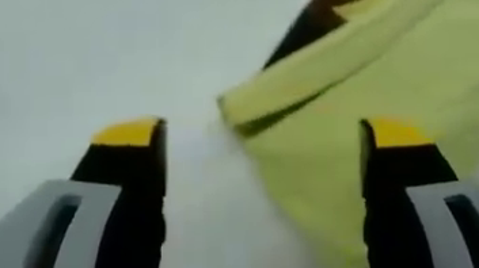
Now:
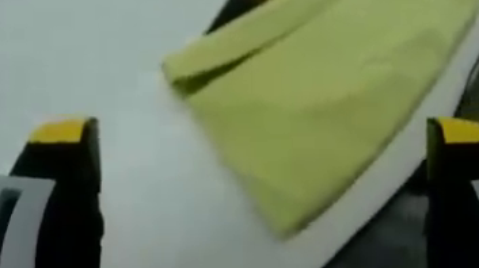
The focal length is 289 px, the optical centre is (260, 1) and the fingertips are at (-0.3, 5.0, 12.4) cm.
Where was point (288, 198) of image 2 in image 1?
[348, 254]
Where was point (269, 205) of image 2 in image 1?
[327, 259]
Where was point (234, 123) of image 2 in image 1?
[302, 174]
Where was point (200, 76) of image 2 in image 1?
[264, 115]
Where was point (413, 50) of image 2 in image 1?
out of view
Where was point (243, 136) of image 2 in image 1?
[311, 189]
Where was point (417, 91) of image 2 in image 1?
out of view
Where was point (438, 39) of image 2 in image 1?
out of view
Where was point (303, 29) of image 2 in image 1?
[382, 61]
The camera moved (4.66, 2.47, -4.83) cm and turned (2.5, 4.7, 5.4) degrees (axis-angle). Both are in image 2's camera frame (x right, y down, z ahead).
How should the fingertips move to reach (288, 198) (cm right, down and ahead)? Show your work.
Match in image 1: (348, 254)
Lens distortion: too large to triangulate
Estimated depth ~ 17.7 cm
Right of the camera ~ 2.1 cm
Down from the camera ~ 14.6 cm
From the fingertips = (right, down, depth) - fingertips = (2.1, 14.6, 17.7) - (-0.3, 5.0, 12.4) = (2.4, 9.6, 5.3) cm
Between the fingers? no
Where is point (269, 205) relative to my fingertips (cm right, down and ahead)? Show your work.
Match in image 1: (327, 259)
Lens distortion: too large to triangulate
Estimated depth ~ 17.6 cm
Right of the camera ~ 0.7 cm
Down from the camera ~ 15.2 cm
From the fingertips = (right, down, depth) - fingertips = (0.7, 15.2, 17.6) - (-0.3, 5.0, 12.4) = (1.0, 10.2, 5.2) cm
Between the fingers? no
